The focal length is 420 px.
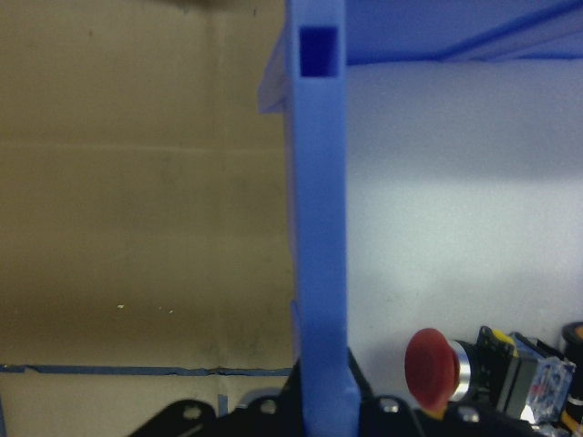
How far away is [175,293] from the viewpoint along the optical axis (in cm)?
42.2

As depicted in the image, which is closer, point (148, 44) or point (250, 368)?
point (148, 44)

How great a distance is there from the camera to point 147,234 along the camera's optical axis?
40.7 cm

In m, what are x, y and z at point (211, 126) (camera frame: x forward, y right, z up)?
(0.385, -0.076, 0.084)

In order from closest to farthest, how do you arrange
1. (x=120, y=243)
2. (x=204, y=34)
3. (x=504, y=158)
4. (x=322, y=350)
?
1. (x=322, y=350)
2. (x=504, y=158)
3. (x=204, y=34)
4. (x=120, y=243)

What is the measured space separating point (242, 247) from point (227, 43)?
0.188m

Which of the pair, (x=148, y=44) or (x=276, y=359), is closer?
(x=148, y=44)

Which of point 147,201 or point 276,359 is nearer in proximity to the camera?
point 147,201

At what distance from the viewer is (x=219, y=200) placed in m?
0.402

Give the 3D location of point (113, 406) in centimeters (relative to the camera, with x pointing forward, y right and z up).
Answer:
(45.0, -19.5, -20.2)

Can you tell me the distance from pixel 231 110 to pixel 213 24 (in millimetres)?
74

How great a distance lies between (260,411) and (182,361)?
1.188 feet

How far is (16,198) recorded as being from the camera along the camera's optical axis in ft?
1.291

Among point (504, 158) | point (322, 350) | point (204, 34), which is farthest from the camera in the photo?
point (204, 34)

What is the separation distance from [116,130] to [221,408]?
0.306m

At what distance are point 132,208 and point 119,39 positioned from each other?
0.494ft

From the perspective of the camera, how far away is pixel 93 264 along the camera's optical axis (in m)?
0.412

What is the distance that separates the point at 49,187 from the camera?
392mm

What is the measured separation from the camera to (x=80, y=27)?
1.186 feet

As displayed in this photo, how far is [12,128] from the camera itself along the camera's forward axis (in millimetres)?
379

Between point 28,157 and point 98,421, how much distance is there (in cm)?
28.6

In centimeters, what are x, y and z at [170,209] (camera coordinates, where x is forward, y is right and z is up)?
(40.2, -11.9, 0.8)

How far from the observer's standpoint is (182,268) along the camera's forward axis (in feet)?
1.366
